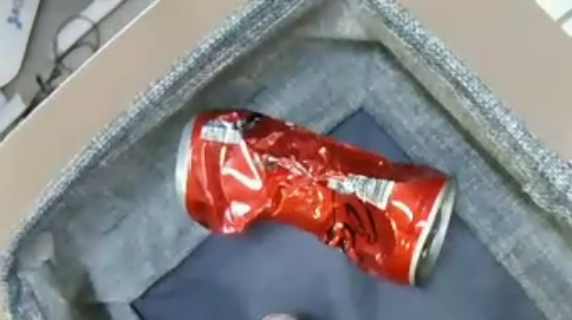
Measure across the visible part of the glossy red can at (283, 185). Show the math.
Physical size ≈ 12.0 cm
Endpoints: (178, 156), (445, 231)
Size in pixels = √((445 - 178)² + (231 - 156)²) = 277 px
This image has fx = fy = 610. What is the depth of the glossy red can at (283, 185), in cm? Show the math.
Distance from the camera = focal length × physical size / size in pixels = 610 × 12.0 / 277 = 26.4 cm
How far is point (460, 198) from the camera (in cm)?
27.3
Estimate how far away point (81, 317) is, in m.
0.299
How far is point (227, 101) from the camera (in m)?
0.287
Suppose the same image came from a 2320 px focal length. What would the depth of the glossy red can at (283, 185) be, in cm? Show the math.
Distance from the camera = focal length × physical size / size in pixels = 2320 × 12.0 / 277 = 100.5 cm
